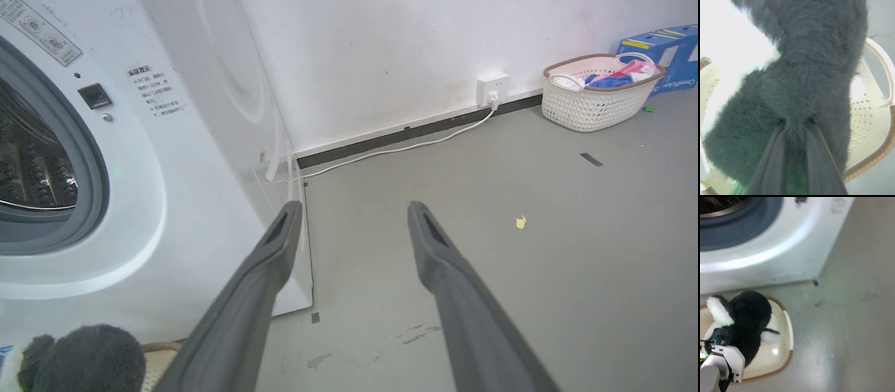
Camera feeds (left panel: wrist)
Order the white woven hamper located at 594,108 and the smooth grey floor located at 546,299 by distance to the camera: which is closest?
The smooth grey floor is nearer the lens.
Where along the depth axis is the small yellow scrap located at 520,221, counting from the camera?
Depth: 61.1 cm.
the depth at the white socket located at 492,87?
I'd say 85.2 cm.
Tell me how far into the scene point 97,157 sits, measured from the camera.
Its depth is about 29.6 cm.
What depth would a depth sensor at the camera report for the white wall located at 382,54?
Its depth is about 76.3 cm.
